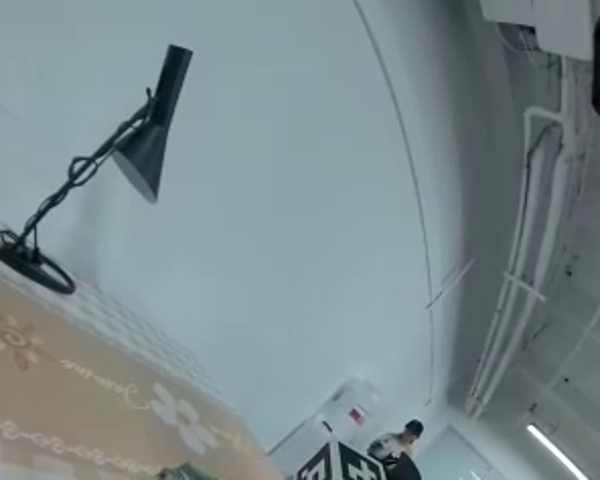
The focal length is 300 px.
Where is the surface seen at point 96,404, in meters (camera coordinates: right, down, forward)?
(-0.248, 0.196, 0.283)

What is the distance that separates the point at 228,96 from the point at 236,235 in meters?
0.461

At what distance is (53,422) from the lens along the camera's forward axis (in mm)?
195

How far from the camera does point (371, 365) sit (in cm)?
225.3

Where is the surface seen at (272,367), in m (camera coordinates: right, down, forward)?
(-0.117, 0.648, 1.504)

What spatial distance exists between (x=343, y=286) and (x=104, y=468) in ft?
4.941

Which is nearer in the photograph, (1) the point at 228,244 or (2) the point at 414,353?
(1) the point at 228,244

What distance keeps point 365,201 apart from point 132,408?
54.27 inches

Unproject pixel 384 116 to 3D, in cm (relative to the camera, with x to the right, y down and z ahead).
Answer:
(37.9, -54.7, 145.8)

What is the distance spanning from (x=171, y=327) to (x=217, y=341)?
0.245 m

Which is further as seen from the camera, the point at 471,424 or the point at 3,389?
the point at 471,424

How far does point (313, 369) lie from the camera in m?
1.762

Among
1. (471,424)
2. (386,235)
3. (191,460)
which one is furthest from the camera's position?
(471,424)

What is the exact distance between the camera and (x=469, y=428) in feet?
14.795

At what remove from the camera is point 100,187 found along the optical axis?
758mm

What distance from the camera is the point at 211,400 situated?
716 millimetres

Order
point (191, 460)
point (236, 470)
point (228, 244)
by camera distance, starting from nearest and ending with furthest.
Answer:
point (191, 460) → point (236, 470) → point (228, 244)

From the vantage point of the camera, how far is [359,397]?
2033 mm

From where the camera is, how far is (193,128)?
0.913 meters

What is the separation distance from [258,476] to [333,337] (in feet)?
4.168

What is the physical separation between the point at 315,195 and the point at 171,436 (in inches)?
42.87

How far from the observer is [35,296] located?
0.383 meters

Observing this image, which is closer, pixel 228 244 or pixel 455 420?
pixel 228 244
